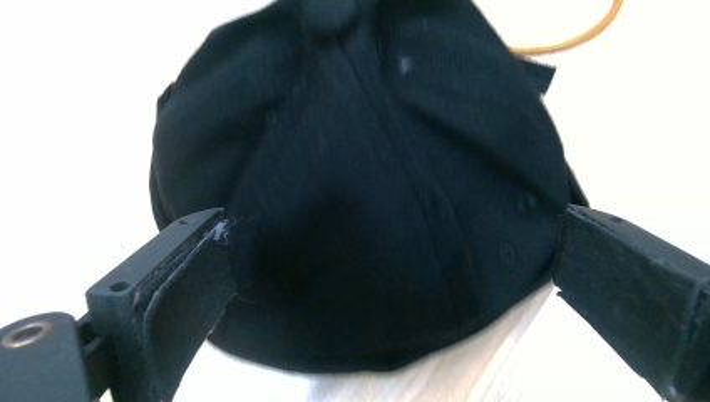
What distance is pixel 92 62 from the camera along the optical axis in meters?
0.253

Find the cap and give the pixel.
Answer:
(369, 183)

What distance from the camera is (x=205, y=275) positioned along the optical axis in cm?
8.2

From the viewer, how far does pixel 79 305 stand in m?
0.185

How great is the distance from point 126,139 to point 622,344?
258 mm

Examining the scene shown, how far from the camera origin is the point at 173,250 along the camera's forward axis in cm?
7.2

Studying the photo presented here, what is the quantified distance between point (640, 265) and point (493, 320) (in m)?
0.100

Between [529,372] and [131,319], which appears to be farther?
[529,372]

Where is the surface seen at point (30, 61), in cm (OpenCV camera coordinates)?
(-23.0, -10.0, 25.6)

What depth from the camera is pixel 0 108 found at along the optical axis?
0.240 m

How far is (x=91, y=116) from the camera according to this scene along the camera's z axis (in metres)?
0.234

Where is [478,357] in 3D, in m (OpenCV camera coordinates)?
(0.056, 0.072, 0.166)

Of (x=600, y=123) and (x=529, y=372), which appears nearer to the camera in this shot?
(x=529, y=372)

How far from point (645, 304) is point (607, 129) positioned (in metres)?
0.176

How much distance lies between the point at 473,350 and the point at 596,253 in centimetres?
10.3

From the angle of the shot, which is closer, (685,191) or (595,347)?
(595,347)

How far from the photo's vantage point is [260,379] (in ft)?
0.550

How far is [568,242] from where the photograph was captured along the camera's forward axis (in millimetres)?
90
